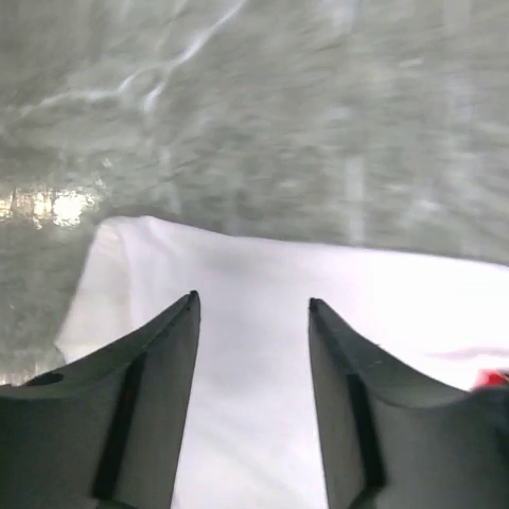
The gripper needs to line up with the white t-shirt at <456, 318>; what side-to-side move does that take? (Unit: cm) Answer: Approximately 15.3 cm to the right.
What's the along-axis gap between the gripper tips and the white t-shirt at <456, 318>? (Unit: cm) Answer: 9.2 cm or so.
